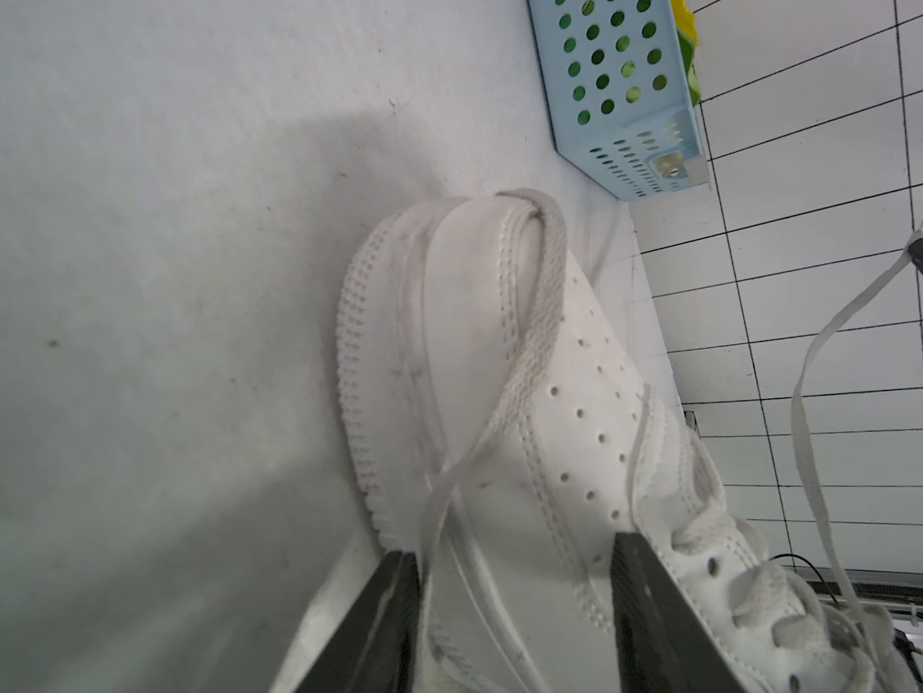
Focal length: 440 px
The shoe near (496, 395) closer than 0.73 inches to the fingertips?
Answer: no
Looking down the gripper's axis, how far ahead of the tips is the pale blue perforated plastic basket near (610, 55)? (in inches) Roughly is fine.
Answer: roughly 9 inches
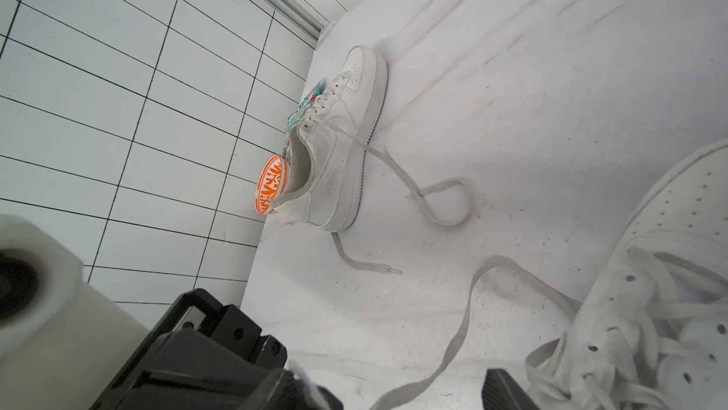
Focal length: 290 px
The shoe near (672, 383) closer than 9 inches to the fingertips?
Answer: yes
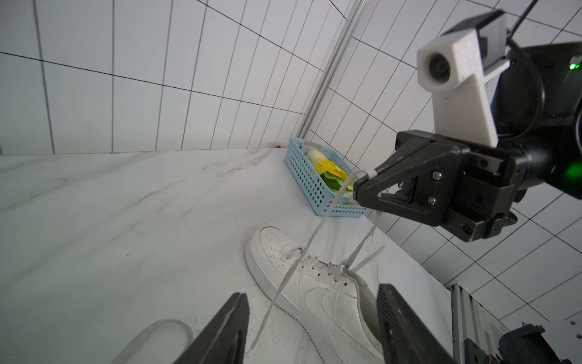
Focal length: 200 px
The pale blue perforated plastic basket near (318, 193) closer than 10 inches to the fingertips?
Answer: no
